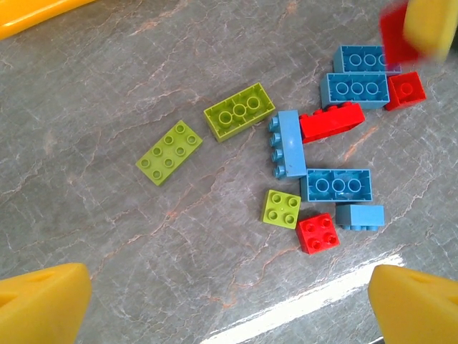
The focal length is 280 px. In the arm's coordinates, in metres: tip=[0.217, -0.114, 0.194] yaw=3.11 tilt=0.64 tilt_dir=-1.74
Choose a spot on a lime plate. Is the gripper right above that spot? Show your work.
Lime plate: pixel (169, 151)
Going straight down, the gripper lands at: (212, 242)
Gap right in the image ~ -0.043 m
Gap up in the image ~ 0.089 m
Image right, in the arm's axes = (cos(yaw), sin(yaw)) = (cos(3.11), sin(3.11)) = (-1.000, 0.032)
Image up, in the arm's axes = (-sin(yaw), cos(yaw)) = (-0.032, -1.000)
Move = gap right * image right + gap up * image up = -0.043 * (-1.000, 0.032) + 0.089 * (-0.032, -1.000) = (0.040, -0.090) m
New position = tip + move = (0.217, -0.114) + (0.040, -0.090) = (0.257, -0.204) m
Length of the move = sqrt(0.040**2 + (-0.090)**2) = 0.098 m
Lined up (within 0.02 m)? 0.098 >= 0.02, so no
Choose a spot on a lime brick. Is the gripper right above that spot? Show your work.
Lime brick: pixel (239, 112)
Going straight down, the gripper lands at: (212, 242)
Gap right in the image ~ 0.028 m
Gap up in the image ~ 0.129 m
Image right, in the arm's axes = (cos(yaw), sin(yaw)) = (cos(3.11), sin(3.11)) = (-1.000, 0.032)
Image up, in the arm's axes = (-sin(yaw), cos(yaw)) = (-0.032, -1.000)
Move = gap right * image right + gap up * image up = 0.028 * (-1.000, 0.032) + 0.129 * (-0.032, -1.000) = (-0.032, -0.128) m
New position = tip + move = (0.217, -0.114) + (-0.032, -0.128) = (0.185, -0.242) m
Length of the move = sqrt((-0.032)**2 + (-0.128)**2) = 0.132 m
Lined up (within 0.02 m)? 0.132 >= 0.02, so no
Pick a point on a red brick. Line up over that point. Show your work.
Red brick: pixel (331, 121)
Going straight down, the gripper lands at: (212, 242)
Gap right in the image ~ 0.114 m
Gap up in the image ~ 0.113 m
Image right, in the arm's axes = (cos(yaw), sin(yaw)) = (cos(3.11), sin(3.11)) = (-1.000, 0.032)
Image up, in the arm's axes = (-sin(yaw), cos(yaw)) = (-0.032, -1.000)
Move = gap right * image right + gap up * image up = 0.114 * (-1.000, 0.032) + 0.113 * (-0.032, -1.000) = (-0.118, -0.109) m
New position = tip + move = (0.217, -0.114) + (-0.118, -0.109) = (0.099, -0.223) m
Length of the move = sqrt((-0.118)**2 + (-0.109)**2) = 0.161 m
Lined up to begin with (within 0.02 m)? 0.161 >= 0.02, so no
